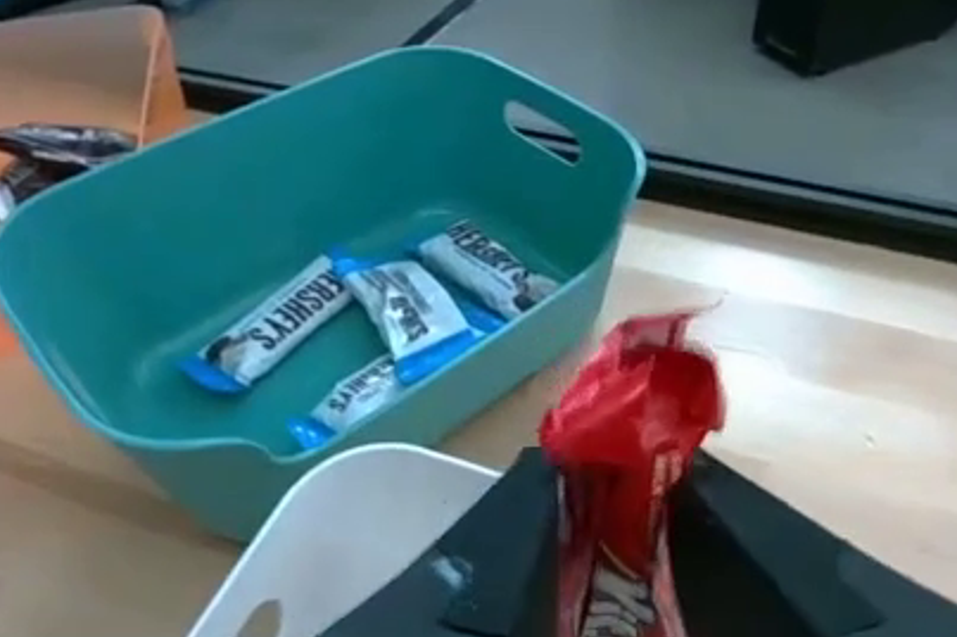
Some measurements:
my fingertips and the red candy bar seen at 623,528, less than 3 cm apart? Yes
